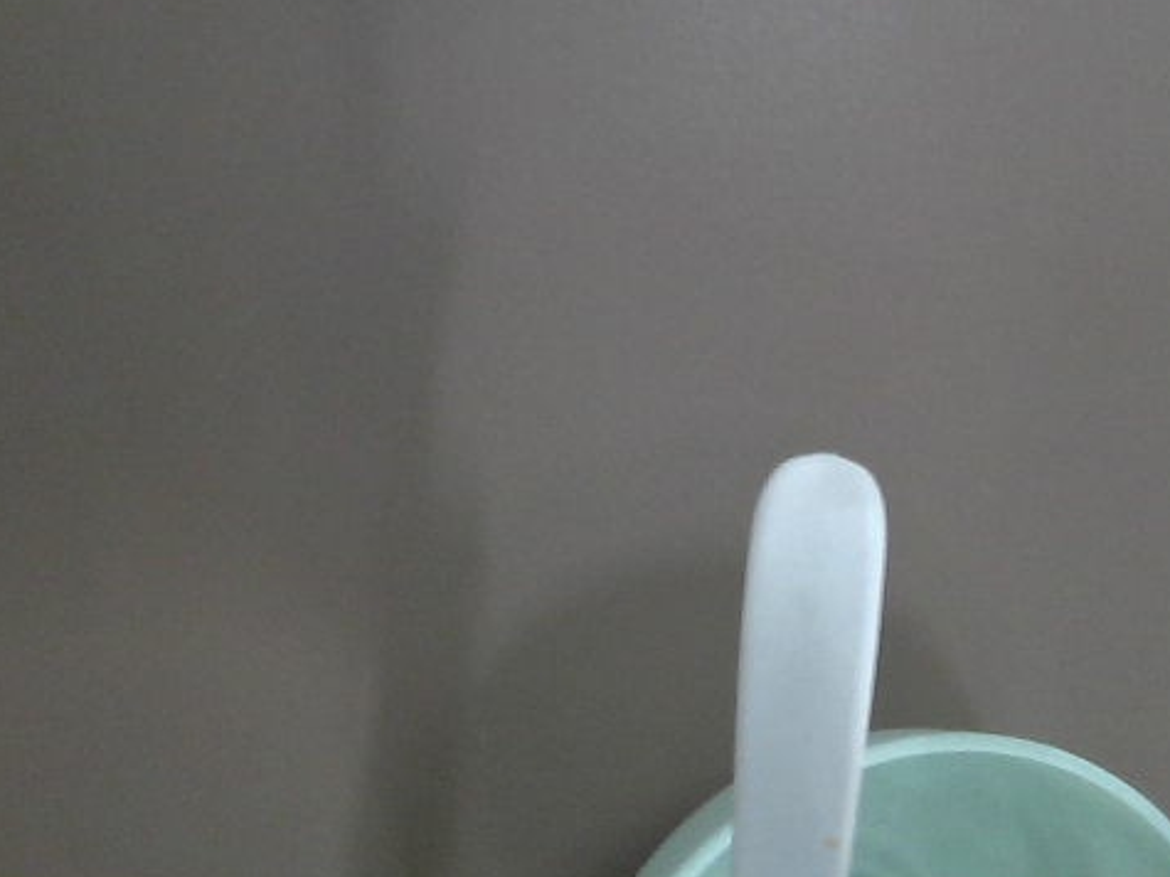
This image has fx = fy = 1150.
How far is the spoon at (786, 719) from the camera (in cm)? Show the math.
Actual size ≈ 1.4 cm
Endpoints: (736, 715), (869, 726)
Size in the image = √((869 - 736)² + (726 - 715)²) = 133 px
Distance = focal length · actual size / size in the image = 1150 · 1.4 / 133 = 12.1 cm
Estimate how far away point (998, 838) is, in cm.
23.7
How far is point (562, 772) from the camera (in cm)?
23.9
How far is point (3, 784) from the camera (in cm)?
21.2
